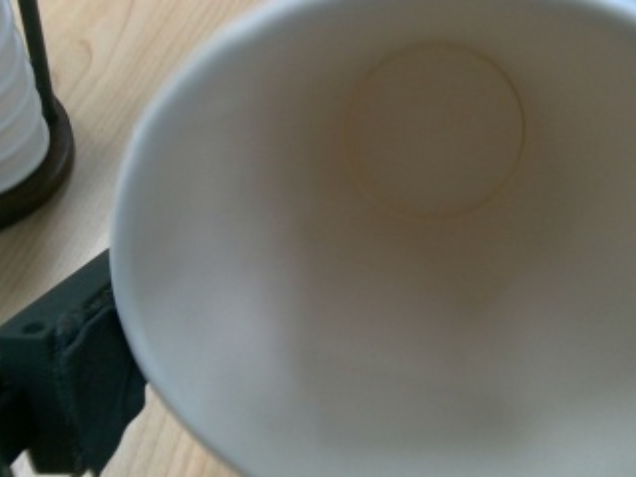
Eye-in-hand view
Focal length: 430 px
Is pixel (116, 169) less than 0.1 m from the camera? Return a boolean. False
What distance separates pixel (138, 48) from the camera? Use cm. It's about 28.2 cm away.
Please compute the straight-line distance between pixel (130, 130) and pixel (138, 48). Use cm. Somewhere around 7.0 cm.
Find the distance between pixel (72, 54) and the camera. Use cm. It's about 26.5 cm away.
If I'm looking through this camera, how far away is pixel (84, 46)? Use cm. The depth is 27.1 cm.
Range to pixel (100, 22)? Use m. About 0.285 m.
